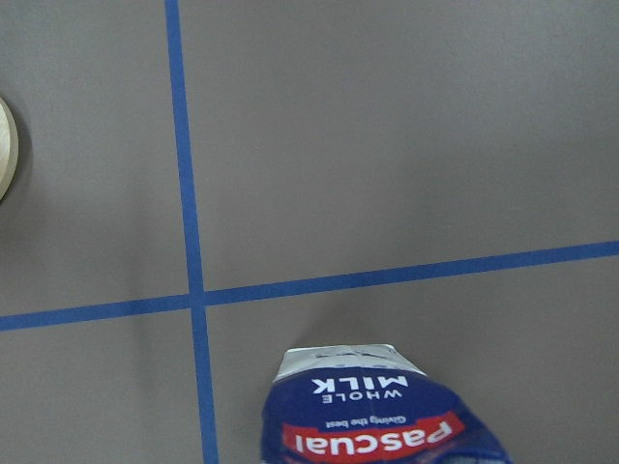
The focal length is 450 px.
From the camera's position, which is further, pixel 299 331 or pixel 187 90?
pixel 187 90

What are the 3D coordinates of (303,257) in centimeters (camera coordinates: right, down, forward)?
(-0.5, 1.6, 31.5)

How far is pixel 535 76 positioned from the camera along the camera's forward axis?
331 millimetres

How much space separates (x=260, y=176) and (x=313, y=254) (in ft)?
0.223

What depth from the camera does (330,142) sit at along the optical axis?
0.325m

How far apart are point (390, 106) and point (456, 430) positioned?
0.245 m

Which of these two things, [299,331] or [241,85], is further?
[241,85]

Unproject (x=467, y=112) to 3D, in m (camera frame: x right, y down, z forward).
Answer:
(0.115, -0.089, 0.328)

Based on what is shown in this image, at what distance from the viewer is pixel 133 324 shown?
1.017 feet

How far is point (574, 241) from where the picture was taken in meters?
0.315

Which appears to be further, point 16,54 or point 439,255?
point 16,54

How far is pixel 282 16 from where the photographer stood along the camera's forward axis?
13.30 inches

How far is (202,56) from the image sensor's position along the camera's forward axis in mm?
334

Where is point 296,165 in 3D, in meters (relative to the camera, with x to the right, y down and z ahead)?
(-0.010, -0.050, 0.324)

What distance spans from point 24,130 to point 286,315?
235 millimetres

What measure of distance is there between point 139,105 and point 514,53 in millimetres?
279

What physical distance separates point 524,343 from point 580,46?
8.78 inches

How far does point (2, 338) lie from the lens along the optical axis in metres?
0.309

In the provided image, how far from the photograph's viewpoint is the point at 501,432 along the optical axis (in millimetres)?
300

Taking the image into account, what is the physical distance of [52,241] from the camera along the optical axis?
0.318 metres

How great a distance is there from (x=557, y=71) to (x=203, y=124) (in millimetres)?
263
